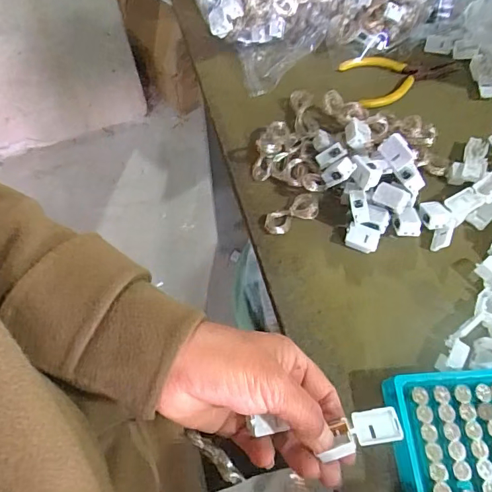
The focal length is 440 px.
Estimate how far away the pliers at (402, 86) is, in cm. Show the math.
Edges: (337, 70), (459, 64)
Physical span parallel to the image plane ≈ 12.7 cm
Apparent span = √((459 - 337)² + (70 - 64)²) = 122 px
Distance = focal length × physical span / apparent span = 440 × 12.7 / 122 = 45.8 cm
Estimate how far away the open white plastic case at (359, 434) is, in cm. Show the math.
Edges: (316, 456), (402, 428)
Physical span parallel to the image plane ≈ 5.5 cm
Apparent span = √((402 - 316)² + (456 - 428)²) = 90 px
Distance = focal length × physical span / apparent span = 440 × 5.5 / 90 = 26.9 cm
